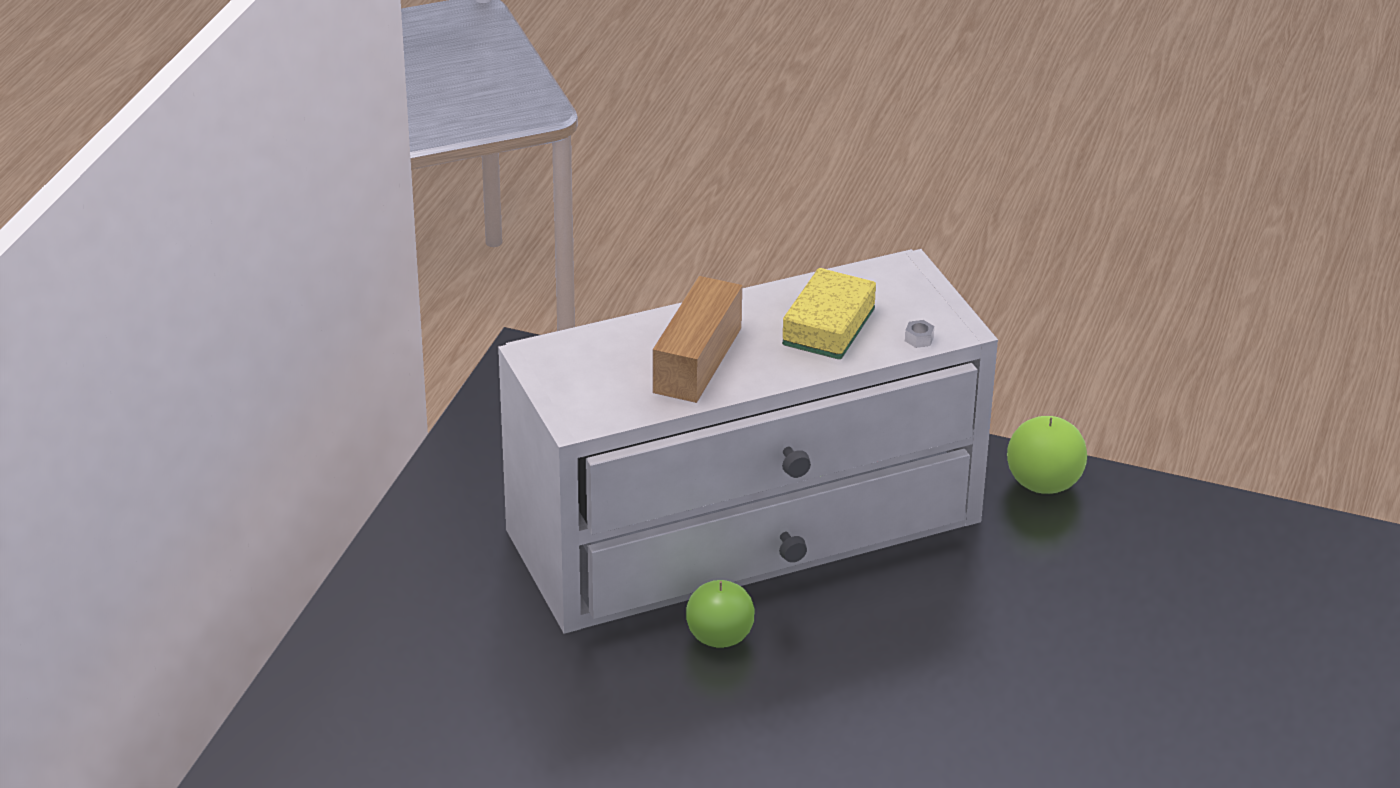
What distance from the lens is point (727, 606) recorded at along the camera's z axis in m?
2.640

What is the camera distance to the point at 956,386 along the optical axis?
269.1 cm

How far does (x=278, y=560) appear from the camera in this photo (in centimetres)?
290.8

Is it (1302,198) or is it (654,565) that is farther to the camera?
(1302,198)

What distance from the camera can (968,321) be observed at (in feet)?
8.913

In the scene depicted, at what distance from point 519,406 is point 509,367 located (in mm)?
39

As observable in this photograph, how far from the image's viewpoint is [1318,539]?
9.236 feet

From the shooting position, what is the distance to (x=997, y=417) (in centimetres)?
424.7

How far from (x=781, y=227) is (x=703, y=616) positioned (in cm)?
208.1

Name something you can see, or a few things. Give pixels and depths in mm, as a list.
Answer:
- nut (919,333): 2677 mm

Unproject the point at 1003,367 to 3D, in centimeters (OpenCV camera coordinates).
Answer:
(47.7, -4.2, 435.0)

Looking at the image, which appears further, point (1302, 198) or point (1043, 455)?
point (1302, 198)

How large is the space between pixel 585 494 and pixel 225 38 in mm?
538

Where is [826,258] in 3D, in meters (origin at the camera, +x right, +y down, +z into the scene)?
(0.210, -0.225, 4.587)

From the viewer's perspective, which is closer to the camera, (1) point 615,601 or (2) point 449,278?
(1) point 615,601

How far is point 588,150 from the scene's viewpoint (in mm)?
4847

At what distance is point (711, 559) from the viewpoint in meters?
2.695

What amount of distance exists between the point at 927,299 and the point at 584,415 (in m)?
0.386
